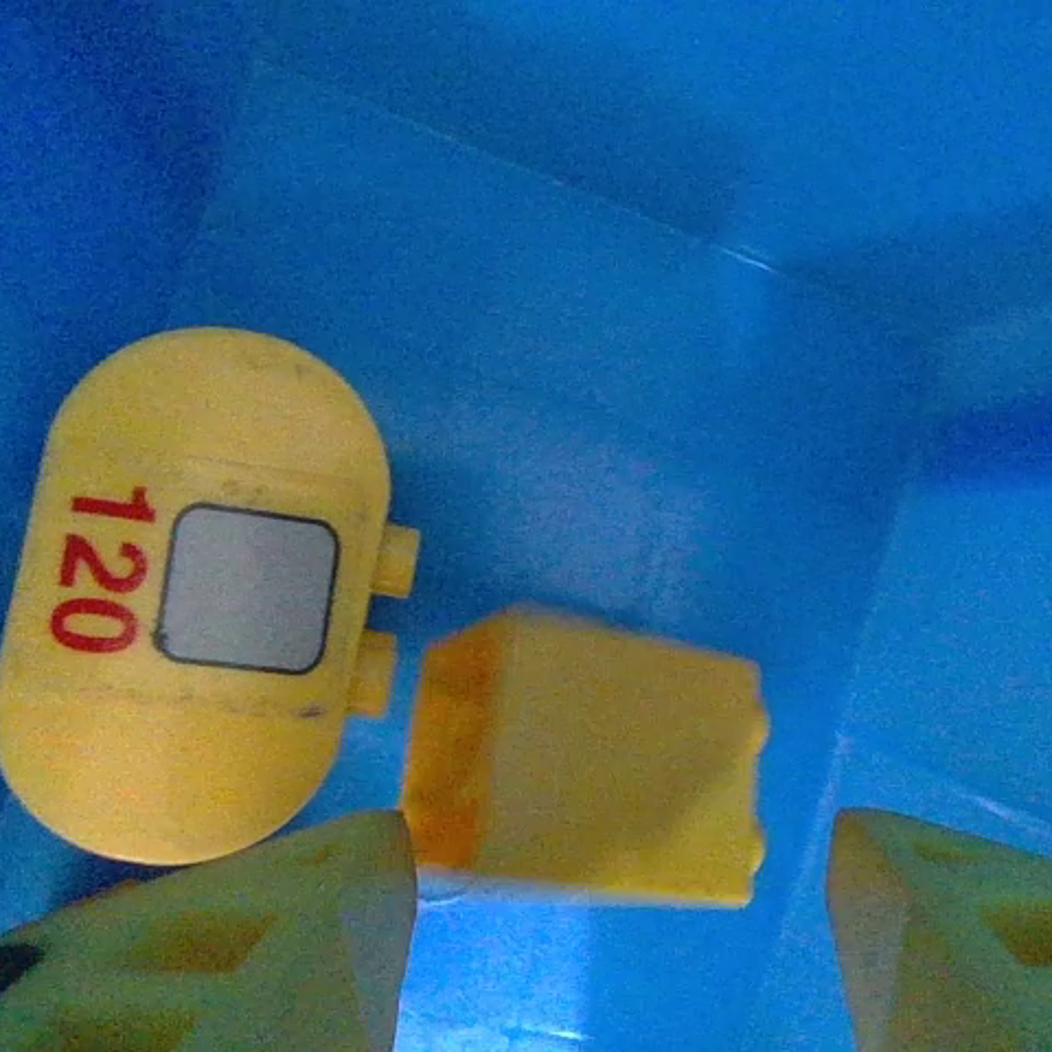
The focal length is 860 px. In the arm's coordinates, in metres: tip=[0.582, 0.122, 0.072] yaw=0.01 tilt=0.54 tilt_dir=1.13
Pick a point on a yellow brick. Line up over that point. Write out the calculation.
Yellow brick: pixel (588, 757)
Where the gripper would land: (598, 824)
Offset right in the image ~ -0.001 m
Offset up in the image ~ 0.008 m
Image right, in the arm's axes = (cos(yaw), sin(yaw)) = (cos(0.01), sin(0.01)) = (1.000, 0.010)
Image up, in the arm's axes = (-sin(yaw), cos(yaw)) = (-0.010, 1.000)
Move = offset right * image right + offset up * image up = -0.001 * (1.000, 0.010) + 0.008 * (-0.010, 1.000) = (-0.001, 0.008) m
Goal = tip + move = (0.582, 0.122) + (-0.001, 0.008) = (0.581, 0.130) m
Distance to move = sqrt((-0.001)**2 + 0.008**2) = 0.008 m
Already lined up (within 0.02 m)? 0.008 < 0.02, so yes
